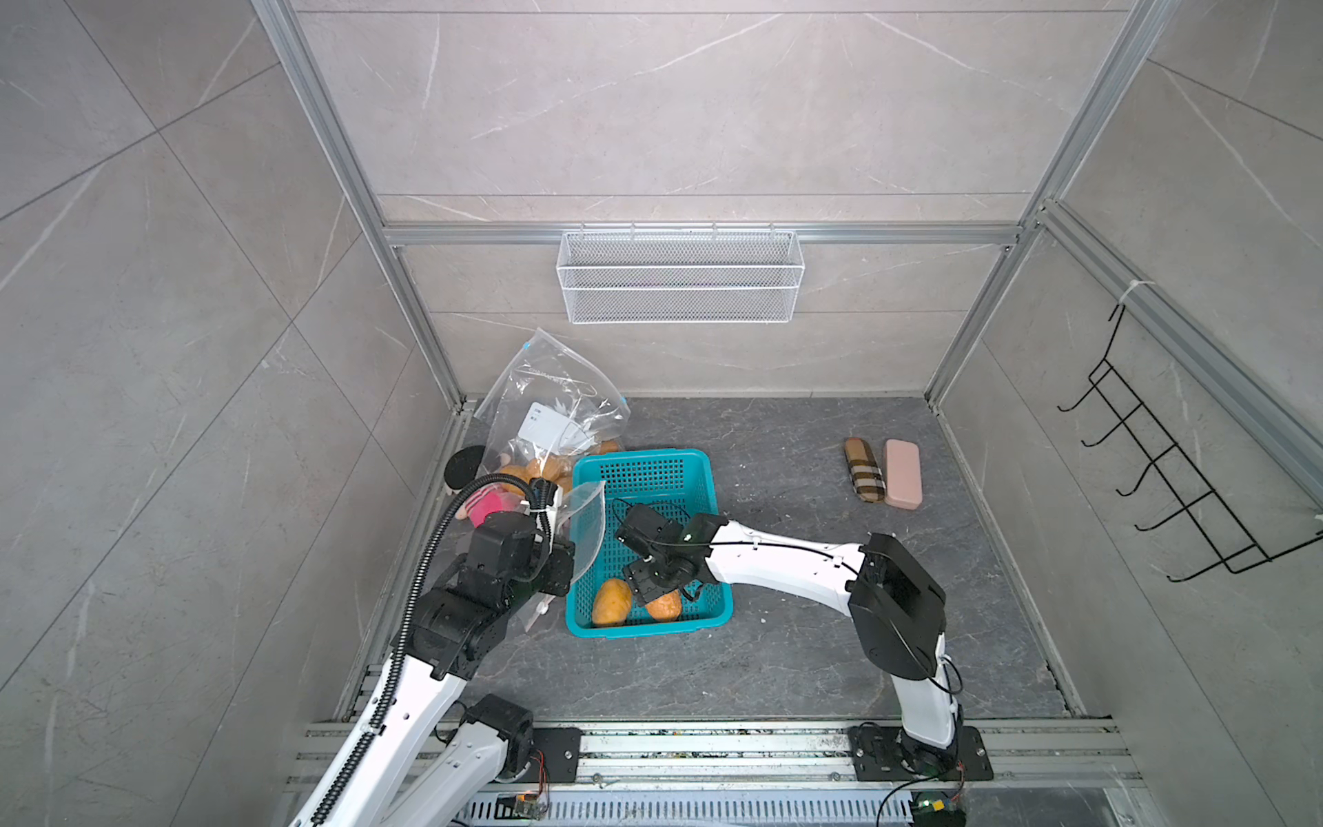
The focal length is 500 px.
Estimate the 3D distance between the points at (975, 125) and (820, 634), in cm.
88.2
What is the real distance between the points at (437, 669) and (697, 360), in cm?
87.3
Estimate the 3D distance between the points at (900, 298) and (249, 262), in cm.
111.4
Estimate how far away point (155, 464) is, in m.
0.547
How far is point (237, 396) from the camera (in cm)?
64.6
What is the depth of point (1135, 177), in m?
0.744
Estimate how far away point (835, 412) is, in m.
1.213
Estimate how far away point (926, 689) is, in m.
0.553
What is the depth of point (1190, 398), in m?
0.672
